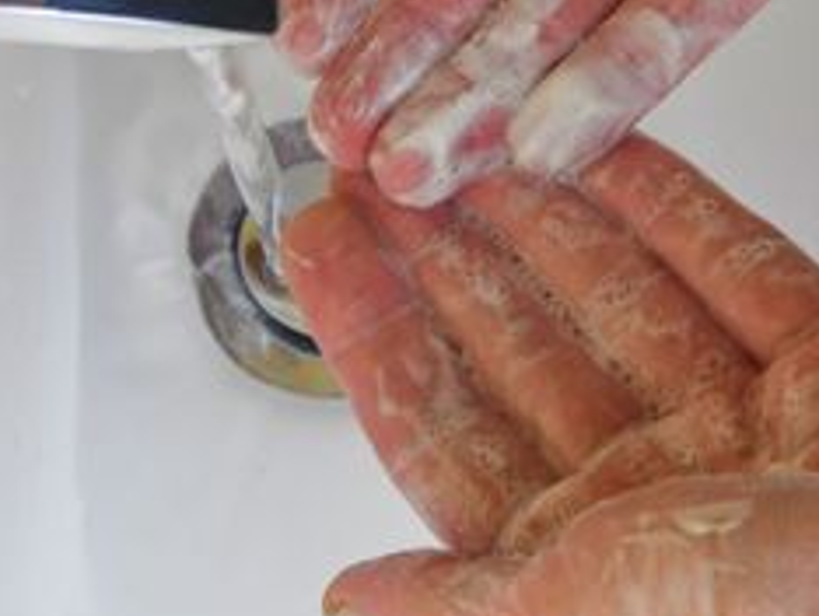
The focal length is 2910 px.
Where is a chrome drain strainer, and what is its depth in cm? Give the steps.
Position in the image: (257, 278)
Edge pixels: (267, 383), (271, 127)
Apparent span = √((271 − 267)² + (383 − 127)²) = 256 px
Physical span ≈ 6.3 cm
Distance from the camera = focal length × physical span ÷ apparent span = 2910 × 6.3 ÷ 256 = 71.6 cm
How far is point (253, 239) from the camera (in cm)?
72.1
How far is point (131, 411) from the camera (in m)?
0.692
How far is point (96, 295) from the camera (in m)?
0.695
